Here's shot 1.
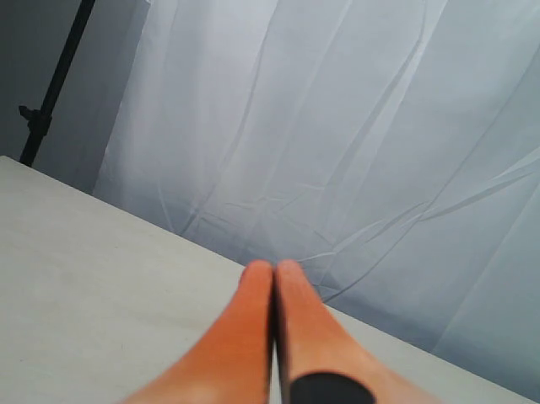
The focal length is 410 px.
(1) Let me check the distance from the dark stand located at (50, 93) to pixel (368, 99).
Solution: approximately 53 cm
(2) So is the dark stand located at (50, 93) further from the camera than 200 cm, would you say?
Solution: nope
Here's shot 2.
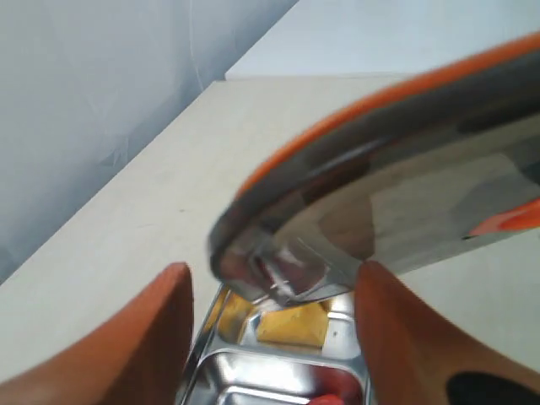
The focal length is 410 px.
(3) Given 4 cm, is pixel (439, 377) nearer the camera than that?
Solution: nope
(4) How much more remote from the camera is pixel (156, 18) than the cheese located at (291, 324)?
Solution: approximately 48 cm
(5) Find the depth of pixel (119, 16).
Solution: approximately 78 cm
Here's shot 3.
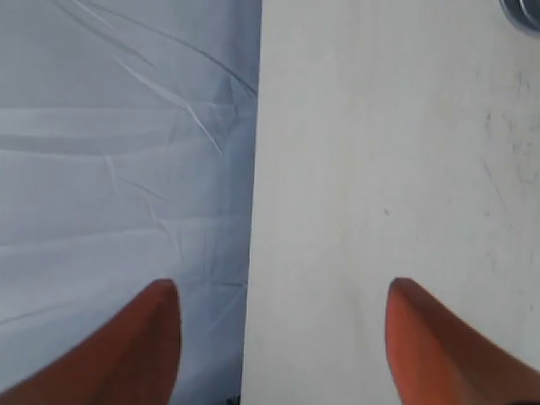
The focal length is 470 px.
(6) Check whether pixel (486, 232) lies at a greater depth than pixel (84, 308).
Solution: nope
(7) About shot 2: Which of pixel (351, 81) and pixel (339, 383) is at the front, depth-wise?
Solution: pixel (339, 383)
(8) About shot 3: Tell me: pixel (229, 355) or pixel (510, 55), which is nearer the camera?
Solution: pixel (510, 55)
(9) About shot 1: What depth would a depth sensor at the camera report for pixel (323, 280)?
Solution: approximately 77 cm
